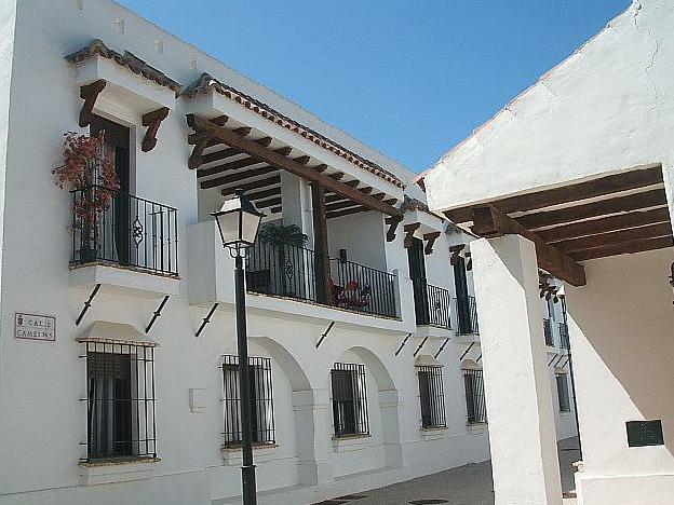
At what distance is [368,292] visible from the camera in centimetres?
1614

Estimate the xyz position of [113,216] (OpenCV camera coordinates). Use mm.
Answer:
(-2925, -475, 10404)

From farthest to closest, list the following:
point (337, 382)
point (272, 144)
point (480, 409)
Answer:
point (480, 409), point (337, 382), point (272, 144)

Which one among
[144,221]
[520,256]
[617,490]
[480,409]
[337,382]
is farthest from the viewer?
[480,409]

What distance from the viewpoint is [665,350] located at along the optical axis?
8.79 m

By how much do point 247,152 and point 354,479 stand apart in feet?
20.5

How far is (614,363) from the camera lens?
903 cm

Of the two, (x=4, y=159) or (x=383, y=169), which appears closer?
(x=4, y=159)

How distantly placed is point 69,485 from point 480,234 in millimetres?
5694

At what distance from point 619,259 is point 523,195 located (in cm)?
366

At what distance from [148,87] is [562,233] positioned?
237 inches

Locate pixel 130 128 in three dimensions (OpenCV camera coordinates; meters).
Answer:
(-2.87, -1.72, 11.01)

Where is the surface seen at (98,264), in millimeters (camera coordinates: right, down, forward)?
(-2800, 146, 9326)

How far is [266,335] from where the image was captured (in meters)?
12.7

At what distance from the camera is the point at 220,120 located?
12.0 m

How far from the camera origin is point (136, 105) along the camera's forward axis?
1080cm

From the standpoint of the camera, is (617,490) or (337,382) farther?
(337,382)

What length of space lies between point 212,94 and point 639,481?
7.63 metres

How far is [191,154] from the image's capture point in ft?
38.7

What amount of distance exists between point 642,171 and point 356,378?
36.7 feet

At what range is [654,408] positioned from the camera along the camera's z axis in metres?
8.74

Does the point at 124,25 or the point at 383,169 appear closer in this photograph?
the point at 124,25

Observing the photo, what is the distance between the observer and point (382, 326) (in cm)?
1552
